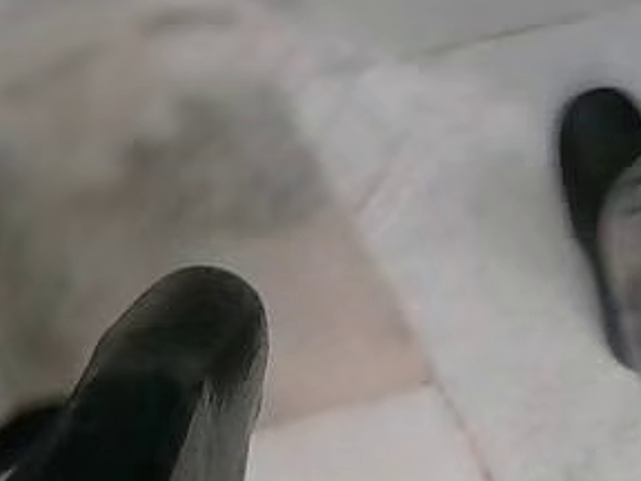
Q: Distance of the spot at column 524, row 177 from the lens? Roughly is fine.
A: about 56 centimeters
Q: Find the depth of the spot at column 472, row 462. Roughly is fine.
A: about 58 centimeters
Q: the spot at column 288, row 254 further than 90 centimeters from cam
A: no
